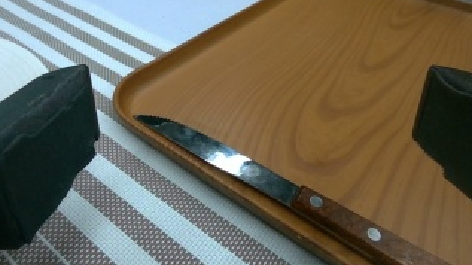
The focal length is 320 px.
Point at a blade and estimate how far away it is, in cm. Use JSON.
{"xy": [218, 154], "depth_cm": 17.0}
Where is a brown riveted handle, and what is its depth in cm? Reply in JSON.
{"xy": [389, 250], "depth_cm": 13.5}
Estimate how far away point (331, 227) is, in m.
0.143
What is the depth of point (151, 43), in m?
0.275
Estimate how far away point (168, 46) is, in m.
0.273
